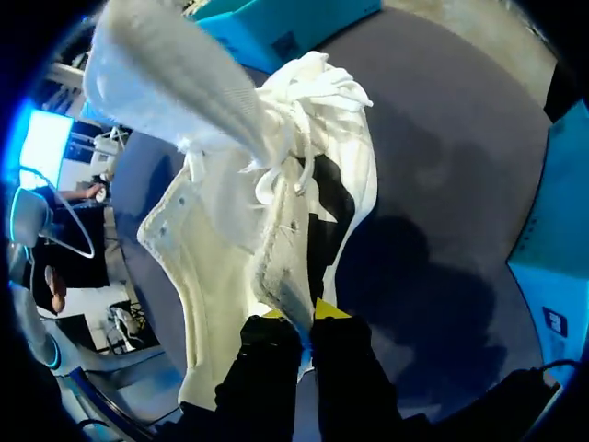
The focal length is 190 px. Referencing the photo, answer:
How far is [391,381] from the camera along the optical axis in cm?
17.1

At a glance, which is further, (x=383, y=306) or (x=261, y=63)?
(x=261, y=63)

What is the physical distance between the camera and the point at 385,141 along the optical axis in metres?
0.190

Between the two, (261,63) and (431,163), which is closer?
(431,163)

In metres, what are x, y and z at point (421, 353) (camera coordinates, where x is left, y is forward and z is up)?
(-0.135, 0.165, -0.151)

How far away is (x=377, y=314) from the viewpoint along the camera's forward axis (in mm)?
186

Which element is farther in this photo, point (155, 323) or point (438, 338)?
point (155, 323)

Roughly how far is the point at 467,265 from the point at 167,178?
511 millimetres

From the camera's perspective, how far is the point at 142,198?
35.6 cm

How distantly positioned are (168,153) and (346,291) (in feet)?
1.413

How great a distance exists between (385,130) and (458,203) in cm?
11.7

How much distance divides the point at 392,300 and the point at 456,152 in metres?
0.184

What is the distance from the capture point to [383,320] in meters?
0.184

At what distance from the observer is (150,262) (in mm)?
329

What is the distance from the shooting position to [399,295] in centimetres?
18.0

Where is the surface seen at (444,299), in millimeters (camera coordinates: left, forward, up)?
(-150, 163, -81)

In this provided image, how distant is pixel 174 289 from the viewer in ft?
0.965
